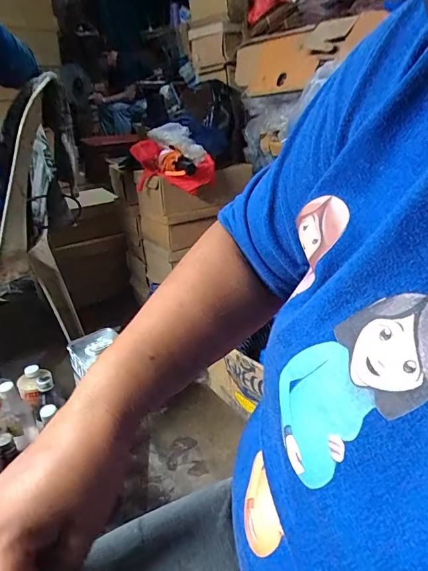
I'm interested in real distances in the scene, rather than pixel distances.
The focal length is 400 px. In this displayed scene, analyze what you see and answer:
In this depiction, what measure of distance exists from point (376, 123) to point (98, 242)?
51.47 inches

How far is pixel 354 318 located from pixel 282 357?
42 millimetres

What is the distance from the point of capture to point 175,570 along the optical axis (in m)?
0.272

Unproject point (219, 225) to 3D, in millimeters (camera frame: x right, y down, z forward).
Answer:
(5, -52, 346)

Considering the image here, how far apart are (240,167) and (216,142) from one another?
4.04 inches

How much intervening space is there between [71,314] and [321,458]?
3.433 feet

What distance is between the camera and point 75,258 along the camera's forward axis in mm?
1365

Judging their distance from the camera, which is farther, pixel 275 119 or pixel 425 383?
pixel 275 119

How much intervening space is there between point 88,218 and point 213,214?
1.481 ft

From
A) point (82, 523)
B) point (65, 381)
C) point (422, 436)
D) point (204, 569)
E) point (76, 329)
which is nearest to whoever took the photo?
point (422, 436)

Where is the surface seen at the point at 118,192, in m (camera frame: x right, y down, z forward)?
(-0.310, -0.302, 1.291)

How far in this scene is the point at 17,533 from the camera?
0.215 metres

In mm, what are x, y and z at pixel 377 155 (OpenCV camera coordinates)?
(78, -62, 190)

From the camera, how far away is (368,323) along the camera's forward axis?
0.540ft

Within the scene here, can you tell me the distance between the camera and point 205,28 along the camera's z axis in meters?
1.157

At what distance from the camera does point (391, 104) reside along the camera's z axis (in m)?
0.180

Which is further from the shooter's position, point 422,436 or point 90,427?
point 90,427

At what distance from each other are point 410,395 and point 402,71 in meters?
0.143

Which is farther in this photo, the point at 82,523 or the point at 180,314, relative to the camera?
the point at 180,314

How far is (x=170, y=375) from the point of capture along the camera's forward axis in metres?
0.288

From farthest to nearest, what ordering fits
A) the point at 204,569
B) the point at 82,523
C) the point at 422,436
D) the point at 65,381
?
the point at 65,381 → the point at 204,569 → the point at 82,523 → the point at 422,436

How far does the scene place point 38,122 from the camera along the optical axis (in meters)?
0.826

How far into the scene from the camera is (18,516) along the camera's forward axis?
0.218 metres
